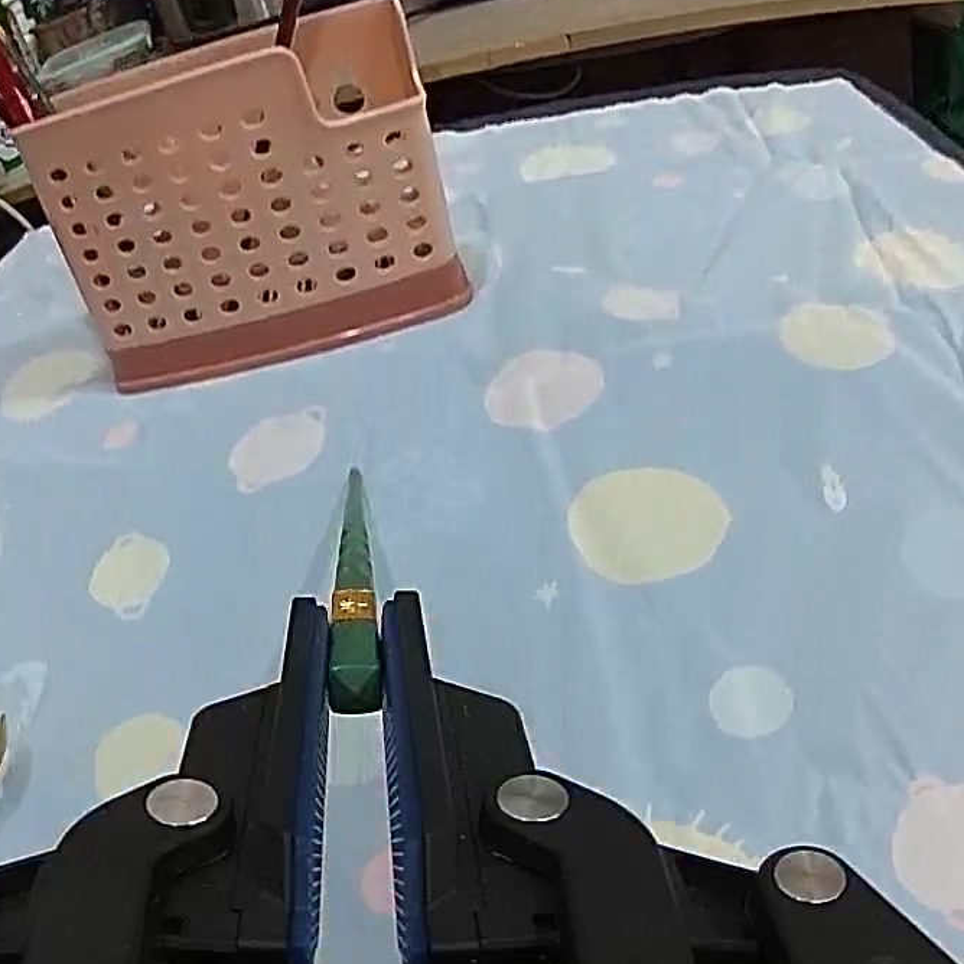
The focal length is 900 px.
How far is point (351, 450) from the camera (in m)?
0.359
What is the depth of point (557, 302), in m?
0.400
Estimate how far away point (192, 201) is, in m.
0.392
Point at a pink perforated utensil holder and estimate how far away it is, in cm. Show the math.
Location: (244, 201)
Opposite edges: (65, 254), (433, 147)
Apparent size = √((433 − 65)² + (254 − 147)²) = 383 px
Physical size ≈ 17.9 cm
Distance from the camera = focal length × physical size ÷ apparent size = 900 × 17.9 ÷ 383 = 42.1 cm
